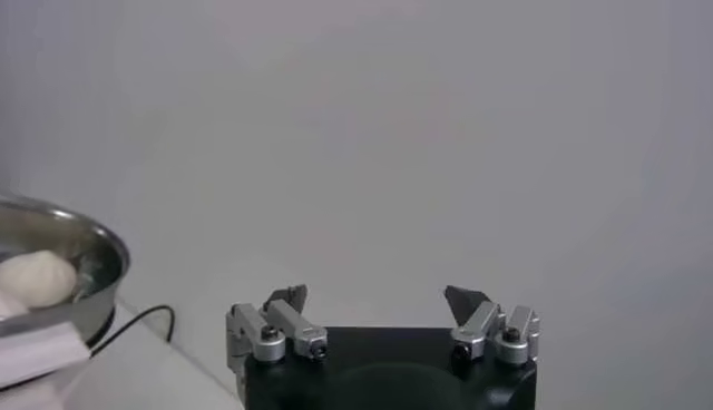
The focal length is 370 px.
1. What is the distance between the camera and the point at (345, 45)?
Approximately 498 millimetres.
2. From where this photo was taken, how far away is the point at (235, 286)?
Roughly 635 millimetres.
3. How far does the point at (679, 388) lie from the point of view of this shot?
Looks like 399 millimetres.
